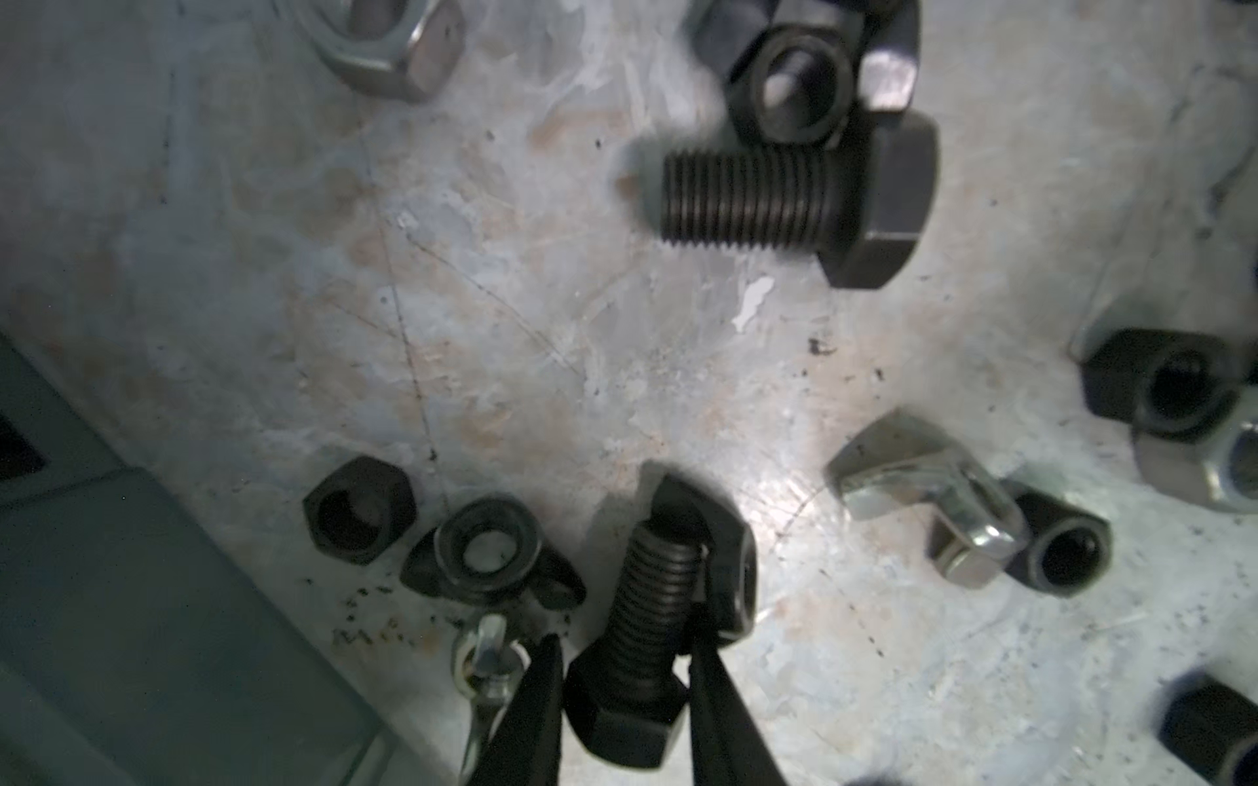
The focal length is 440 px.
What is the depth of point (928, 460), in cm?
8.7
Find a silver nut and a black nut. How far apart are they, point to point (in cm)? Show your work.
Silver nut: at (390, 44), depth ≈ 7.1 cm
Black nut: at (360, 509), depth ≈ 9.3 cm
Difference across the image ≈ 7.7 cm
Depth difference = 9.3 - 7.1 = 2.2 cm
Total distance = √(difference across the image² + depth difference²) = √(7.7² + 2.2²) = 8.0 cm
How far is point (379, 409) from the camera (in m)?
0.094
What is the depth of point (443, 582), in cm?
8.5
